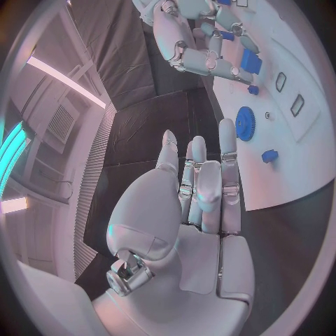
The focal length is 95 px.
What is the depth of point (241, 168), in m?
0.19
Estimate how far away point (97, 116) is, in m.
1.63
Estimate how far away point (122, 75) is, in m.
0.88
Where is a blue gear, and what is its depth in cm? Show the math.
Location: (246, 122)
Edges: (245, 106), (245, 141)
Span in the image = 141 - 106 = 35 px
Real span ≈ 5.8 cm
Distance from the camera = focal length × real span / span in the image = 95 × 5.8 / 35 = 15.7 cm
